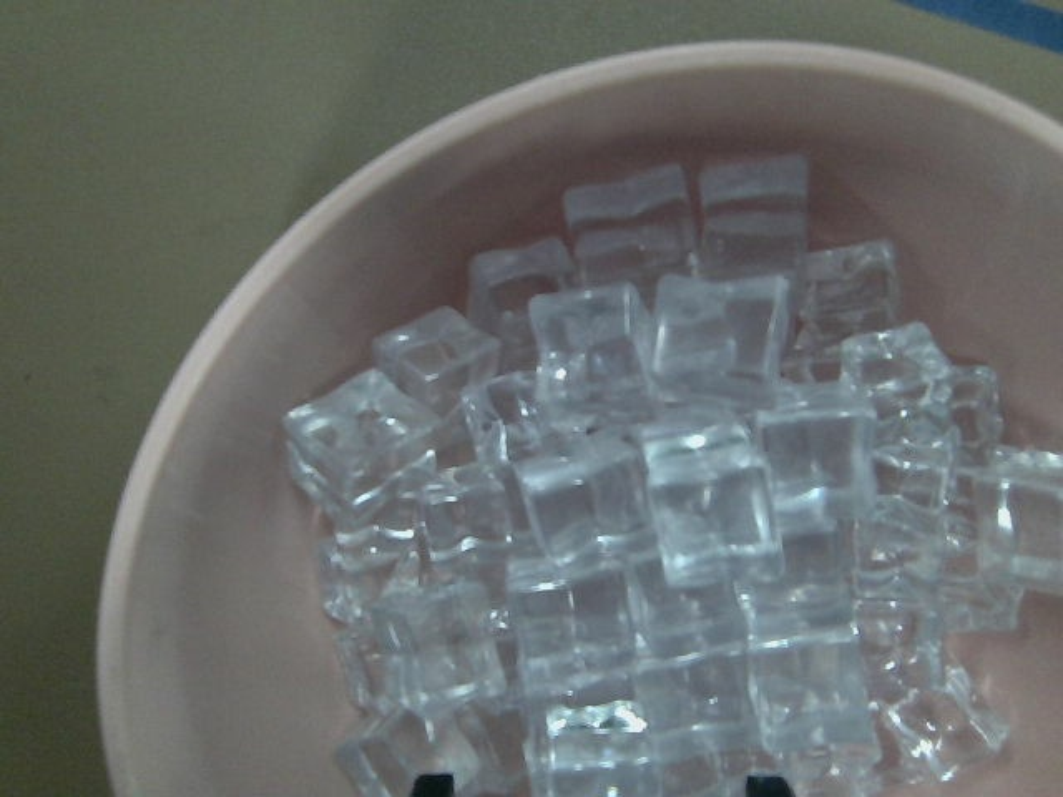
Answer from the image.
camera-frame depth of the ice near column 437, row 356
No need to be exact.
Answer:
Maybe 165 millimetres.
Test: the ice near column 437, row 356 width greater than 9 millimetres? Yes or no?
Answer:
Yes.
